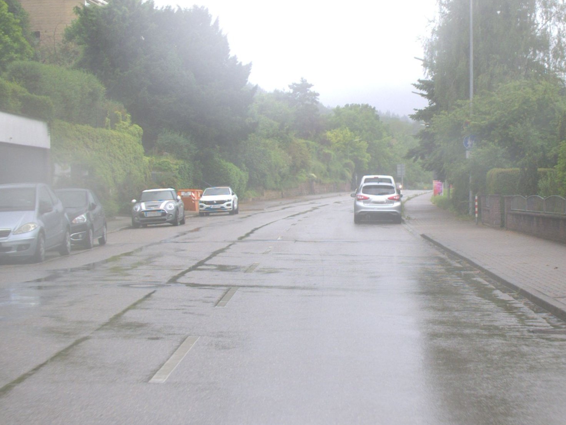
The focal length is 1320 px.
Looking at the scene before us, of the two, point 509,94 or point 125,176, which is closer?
point 509,94

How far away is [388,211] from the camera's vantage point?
48313 mm

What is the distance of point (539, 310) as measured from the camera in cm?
1629

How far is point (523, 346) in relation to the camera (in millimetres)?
12537

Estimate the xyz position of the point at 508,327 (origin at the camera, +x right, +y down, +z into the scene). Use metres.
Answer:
(2.44, 1.23, 14.25)

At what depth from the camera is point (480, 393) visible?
31.4ft

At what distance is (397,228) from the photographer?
48.3 metres

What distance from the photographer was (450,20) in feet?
207

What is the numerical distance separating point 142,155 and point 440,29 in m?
18.2

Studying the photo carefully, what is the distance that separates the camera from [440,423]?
833 cm

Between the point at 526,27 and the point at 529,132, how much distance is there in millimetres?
14201

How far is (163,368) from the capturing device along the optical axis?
1084 centimetres

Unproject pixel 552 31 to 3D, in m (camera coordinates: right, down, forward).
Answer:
(12.45, -8.29, 60.71)

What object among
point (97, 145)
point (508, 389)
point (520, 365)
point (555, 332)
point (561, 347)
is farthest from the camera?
point (97, 145)

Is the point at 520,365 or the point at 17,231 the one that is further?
the point at 17,231

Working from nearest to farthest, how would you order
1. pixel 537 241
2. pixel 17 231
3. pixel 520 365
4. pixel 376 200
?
1. pixel 520 365
2. pixel 17 231
3. pixel 537 241
4. pixel 376 200

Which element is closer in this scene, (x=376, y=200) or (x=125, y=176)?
(x=376, y=200)

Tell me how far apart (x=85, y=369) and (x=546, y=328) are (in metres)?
5.45

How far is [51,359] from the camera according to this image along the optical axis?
11.4 meters

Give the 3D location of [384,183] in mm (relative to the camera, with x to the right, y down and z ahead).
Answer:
(3744, -1072, 48679)

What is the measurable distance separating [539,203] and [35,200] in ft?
46.7

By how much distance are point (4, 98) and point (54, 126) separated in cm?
404

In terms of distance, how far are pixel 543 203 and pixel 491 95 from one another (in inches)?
1028
